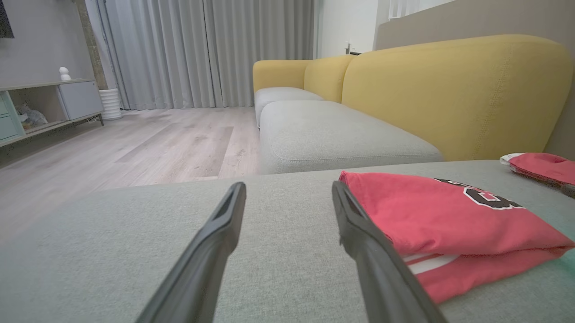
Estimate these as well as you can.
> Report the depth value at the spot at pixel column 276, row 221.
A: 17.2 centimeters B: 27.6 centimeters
B
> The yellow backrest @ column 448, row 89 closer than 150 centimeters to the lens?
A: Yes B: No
A
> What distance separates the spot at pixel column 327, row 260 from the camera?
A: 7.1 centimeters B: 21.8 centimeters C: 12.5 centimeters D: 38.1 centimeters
B
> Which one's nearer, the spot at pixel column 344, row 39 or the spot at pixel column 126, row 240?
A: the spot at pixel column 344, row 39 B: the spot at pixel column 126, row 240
B
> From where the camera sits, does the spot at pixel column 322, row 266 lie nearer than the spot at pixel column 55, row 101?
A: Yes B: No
A
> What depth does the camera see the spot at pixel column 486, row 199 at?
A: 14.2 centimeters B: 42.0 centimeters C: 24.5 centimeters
C
